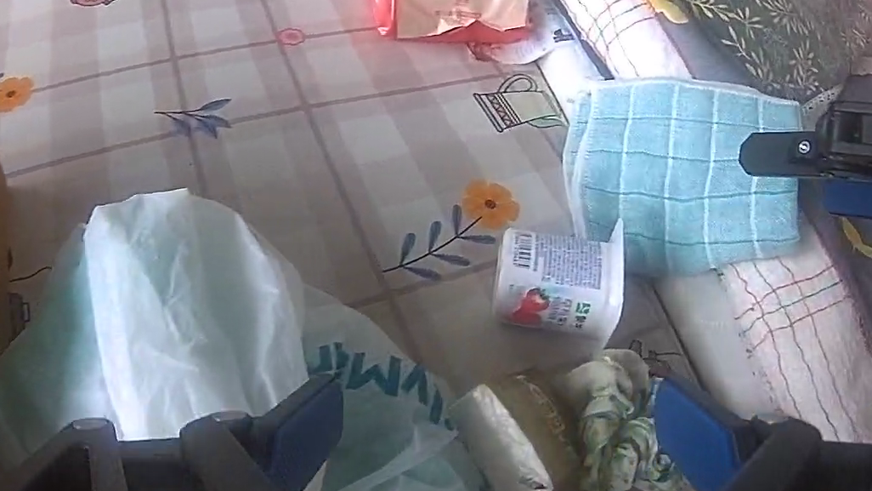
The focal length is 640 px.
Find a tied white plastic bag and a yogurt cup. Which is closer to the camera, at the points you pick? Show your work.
Tied white plastic bag: at (179, 302), depth ~ 19.0 cm
Yogurt cup: at (562, 282), depth ~ 31.7 cm
Compare the depths: 19.0 < 31.7
Closer: tied white plastic bag
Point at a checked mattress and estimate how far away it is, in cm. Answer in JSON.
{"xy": [195, 39], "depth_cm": 40.8}
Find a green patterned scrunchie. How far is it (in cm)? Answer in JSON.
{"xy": [617, 426], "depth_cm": 28.7}
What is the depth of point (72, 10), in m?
0.39
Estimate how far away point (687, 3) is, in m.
0.46
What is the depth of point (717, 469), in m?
0.11
